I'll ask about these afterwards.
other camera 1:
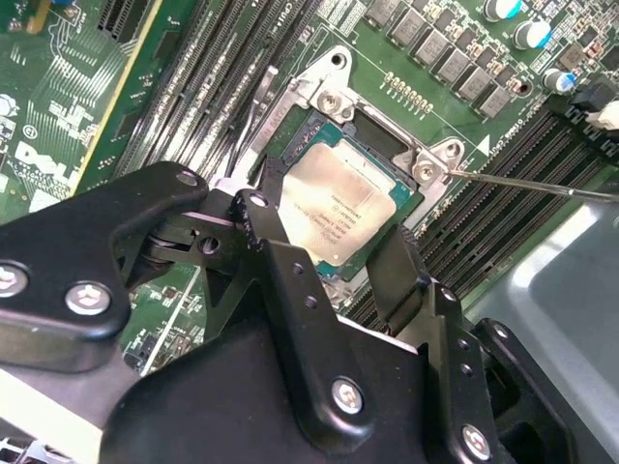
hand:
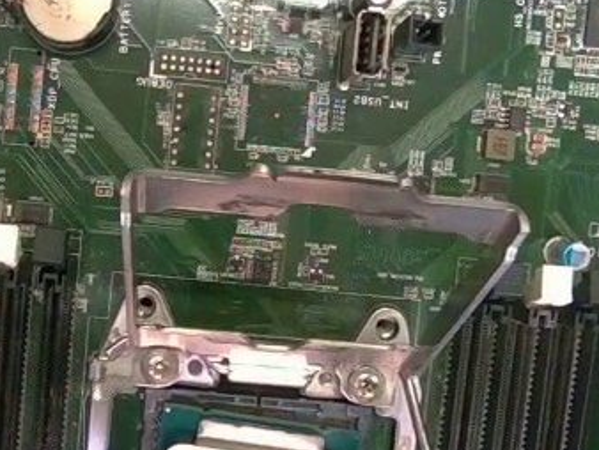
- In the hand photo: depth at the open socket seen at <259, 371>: 15.7 cm
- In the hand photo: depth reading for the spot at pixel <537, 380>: 17.0 cm
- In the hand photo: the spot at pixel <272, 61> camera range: 16.2 cm
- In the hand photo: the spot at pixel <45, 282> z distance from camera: 14.9 cm
